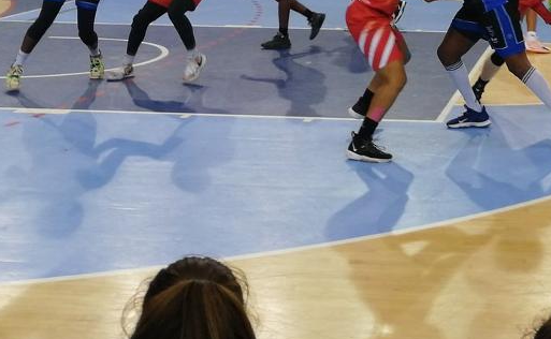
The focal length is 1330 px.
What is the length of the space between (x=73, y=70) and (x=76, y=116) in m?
2.30

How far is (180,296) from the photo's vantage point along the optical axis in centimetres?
245

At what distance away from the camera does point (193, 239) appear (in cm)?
729

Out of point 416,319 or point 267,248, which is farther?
point 267,248

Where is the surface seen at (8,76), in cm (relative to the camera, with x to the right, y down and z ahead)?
(-237, -83, 1190)

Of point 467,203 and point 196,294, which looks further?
point 467,203

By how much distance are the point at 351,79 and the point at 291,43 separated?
243 cm

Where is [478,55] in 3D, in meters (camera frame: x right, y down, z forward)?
(2.17, -1.22, 14.05)

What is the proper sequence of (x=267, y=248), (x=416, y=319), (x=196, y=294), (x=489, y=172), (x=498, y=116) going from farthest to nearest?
(x=498, y=116) > (x=489, y=172) > (x=267, y=248) > (x=416, y=319) > (x=196, y=294)

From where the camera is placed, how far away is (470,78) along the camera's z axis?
1236 centimetres

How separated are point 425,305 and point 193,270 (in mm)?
3778

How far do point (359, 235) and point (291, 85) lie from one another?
16.1 feet

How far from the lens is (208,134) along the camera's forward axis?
33.0 feet

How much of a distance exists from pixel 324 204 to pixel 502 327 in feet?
7.67

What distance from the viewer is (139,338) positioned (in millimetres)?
2473

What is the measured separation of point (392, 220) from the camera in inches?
303

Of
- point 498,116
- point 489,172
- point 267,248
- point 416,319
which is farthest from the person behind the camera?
point 498,116

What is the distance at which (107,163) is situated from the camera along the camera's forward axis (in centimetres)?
914

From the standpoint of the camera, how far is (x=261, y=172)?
889cm

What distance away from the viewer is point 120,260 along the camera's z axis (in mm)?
6943

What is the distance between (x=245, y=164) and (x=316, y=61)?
458 cm

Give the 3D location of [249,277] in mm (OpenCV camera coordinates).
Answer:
(-125, 529, 6573)

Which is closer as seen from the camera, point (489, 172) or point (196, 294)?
point (196, 294)
